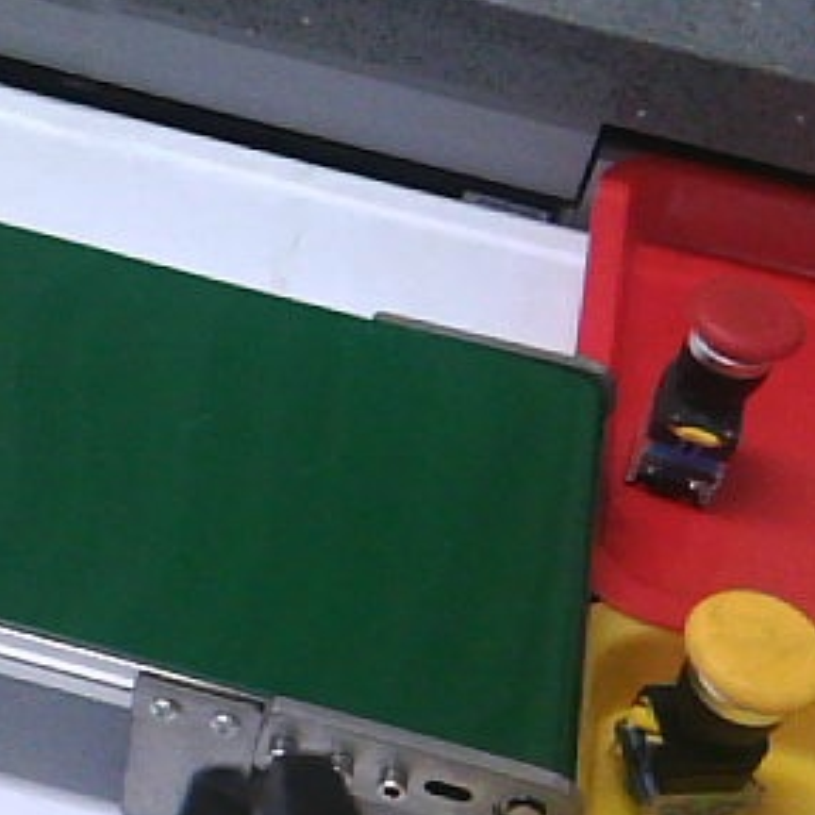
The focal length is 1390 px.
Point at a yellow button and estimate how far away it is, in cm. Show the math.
Location: (756, 652)
Edge pixels: (728, 593), (789, 715)
Apparent span = √((789 − 728)² + (715 − 593)²) = 136 px
Real span ≈ 3.5 cm
Depth = focal length × real span / apparent span = 1390 × 3.5 / 136 = 35.8 cm
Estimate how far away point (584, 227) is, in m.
0.618
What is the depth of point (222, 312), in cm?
43.4
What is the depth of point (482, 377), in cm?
43.1
